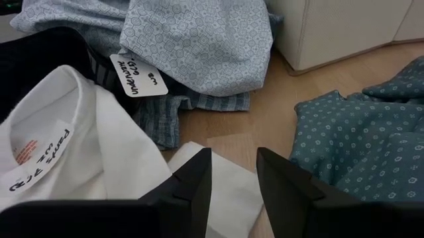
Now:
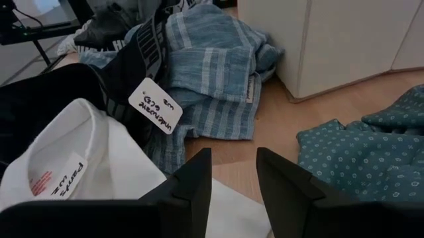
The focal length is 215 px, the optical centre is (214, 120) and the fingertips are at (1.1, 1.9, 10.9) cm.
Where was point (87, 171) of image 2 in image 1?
[74, 137]
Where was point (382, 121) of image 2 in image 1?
[384, 92]
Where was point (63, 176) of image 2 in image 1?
[49, 144]
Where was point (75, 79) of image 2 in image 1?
[61, 43]
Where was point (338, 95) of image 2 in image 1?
[338, 67]
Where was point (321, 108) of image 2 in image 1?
[321, 80]
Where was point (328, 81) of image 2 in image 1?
[329, 52]
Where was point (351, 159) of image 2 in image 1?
[351, 129]
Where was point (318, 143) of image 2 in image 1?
[317, 113]
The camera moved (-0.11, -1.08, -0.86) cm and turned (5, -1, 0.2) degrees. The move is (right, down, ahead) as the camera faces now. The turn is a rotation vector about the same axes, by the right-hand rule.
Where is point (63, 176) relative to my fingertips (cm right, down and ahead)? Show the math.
In image 1: (49, 144)
Lens distortion: small
With the camera's turn undone = (49, 144) rotated by (-5, 1, -0.2) degrees = (53, 163)
Disparity in y = 163 - 176 = -13 px
Pixels from centre = 163 - 120 = 43 px
Depth = (focal length · move down - pixels from centre · move ahead) / disparity = (215 · (-1.08) - 43 · (-0.86)) / (-13) = (-232.2 - (-36.98)) / (-13) = -195.22 / (-13) = 15.0 cm
Right of the camera ≈ -10.7 cm
Down from the camera ≈ 4.0 cm
From the fingertips = (right, down, depth) - fingertips = (-10.7, 4.0, 15.0) - (1.1, 1.9, 10.9) = (-11.8, 2.1, 4.1) cm
Between the fingers? no
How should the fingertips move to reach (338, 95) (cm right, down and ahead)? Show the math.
In image 1: (338, 67)
Lens distortion: small
With the camera's turn undone = (338, 67) rotated by (-5, 1, -0.2) degrees = (341, 86)
Disparity in y = 86 - 95 = -9 px, too small to triangulate
Depth by eye ≈ 27.4 cm
Right of the camera = (x - centre x) · depth / focal length = (338 - 214) · 27.4 / 215 = 15.8 cm
Down from the camera = (y - centre y) · depth / focal length = (95 - 120) · 27.4 / 215 = -3.2 cm
From the fingertips = (right, down, depth) - fingertips = (15.8, -3.2, 27.4) - (1.1, 1.9, 10.9) = (14.7, -5.1, 16.5) cm
Between the fingers? no
